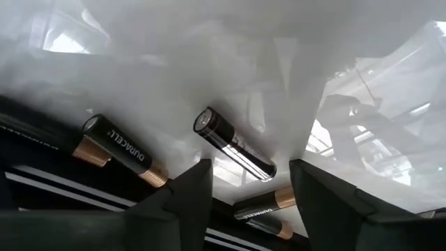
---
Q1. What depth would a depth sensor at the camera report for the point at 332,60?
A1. 6.9 cm

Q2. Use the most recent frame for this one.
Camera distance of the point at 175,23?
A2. 6.3 cm

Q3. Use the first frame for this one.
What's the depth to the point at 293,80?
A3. 7.5 cm

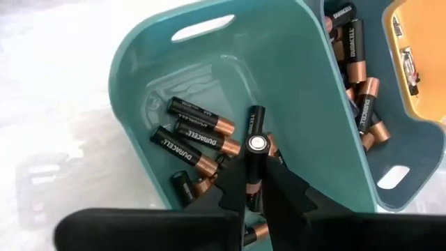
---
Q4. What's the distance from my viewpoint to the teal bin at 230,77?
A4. 14.9 cm

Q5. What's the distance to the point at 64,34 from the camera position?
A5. 11.2 cm

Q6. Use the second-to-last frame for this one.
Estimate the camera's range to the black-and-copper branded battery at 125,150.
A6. 9.5 cm

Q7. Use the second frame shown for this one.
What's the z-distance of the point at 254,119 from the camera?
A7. 15.1 cm

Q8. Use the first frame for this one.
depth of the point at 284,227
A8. 15.6 cm

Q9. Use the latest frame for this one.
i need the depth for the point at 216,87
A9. 14.4 cm

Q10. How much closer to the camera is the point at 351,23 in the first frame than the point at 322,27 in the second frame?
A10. 5.3 cm

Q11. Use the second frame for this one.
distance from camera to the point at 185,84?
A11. 13.3 cm

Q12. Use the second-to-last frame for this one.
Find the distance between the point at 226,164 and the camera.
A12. 11.4 cm

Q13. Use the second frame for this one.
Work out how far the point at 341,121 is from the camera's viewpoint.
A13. 12.5 cm

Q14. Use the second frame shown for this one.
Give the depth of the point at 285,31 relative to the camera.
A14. 12.0 cm

